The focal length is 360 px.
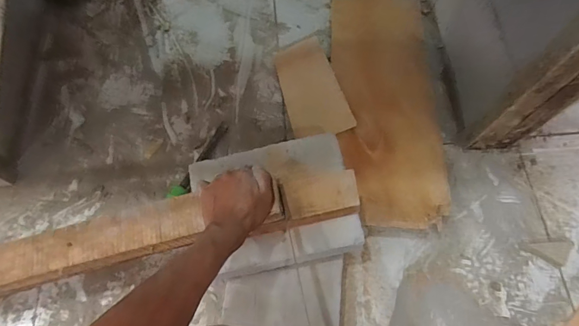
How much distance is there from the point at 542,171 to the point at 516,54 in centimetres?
29.4

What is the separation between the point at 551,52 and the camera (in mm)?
522

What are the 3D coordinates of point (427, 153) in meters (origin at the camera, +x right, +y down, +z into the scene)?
(0.269, -0.019, 0.710)

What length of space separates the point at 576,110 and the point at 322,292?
2.258 ft

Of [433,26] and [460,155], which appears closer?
[460,155]

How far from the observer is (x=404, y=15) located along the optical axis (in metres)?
0.881

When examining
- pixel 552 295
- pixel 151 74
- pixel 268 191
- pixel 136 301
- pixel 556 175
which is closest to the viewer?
pixel 136 301

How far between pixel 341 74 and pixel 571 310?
0.624 metres

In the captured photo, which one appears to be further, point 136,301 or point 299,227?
point 299,227

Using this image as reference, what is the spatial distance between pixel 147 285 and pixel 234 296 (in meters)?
0.277

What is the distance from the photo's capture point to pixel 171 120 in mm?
830

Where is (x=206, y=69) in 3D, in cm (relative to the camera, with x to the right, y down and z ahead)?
(-20.1, -22.5, 87.8)

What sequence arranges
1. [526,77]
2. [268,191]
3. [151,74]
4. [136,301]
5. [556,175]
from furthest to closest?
[151,74]
[556,175]
[526,77]
[268,191]
[136,301]

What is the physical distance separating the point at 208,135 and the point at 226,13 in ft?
1.129

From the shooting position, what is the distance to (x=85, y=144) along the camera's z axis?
79.9cm

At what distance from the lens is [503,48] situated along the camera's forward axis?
0.643 meters

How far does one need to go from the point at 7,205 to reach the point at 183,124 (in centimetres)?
39.3

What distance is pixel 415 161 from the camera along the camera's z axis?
0.703 metres

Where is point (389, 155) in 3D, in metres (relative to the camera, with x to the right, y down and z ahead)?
(0.195, -0.014, 0.710)

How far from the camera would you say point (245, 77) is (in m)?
0.867

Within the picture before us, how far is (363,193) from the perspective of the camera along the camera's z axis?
0.674 m

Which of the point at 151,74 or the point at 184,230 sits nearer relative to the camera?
the point at 184,230

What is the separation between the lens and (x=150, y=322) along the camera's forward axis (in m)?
0.321
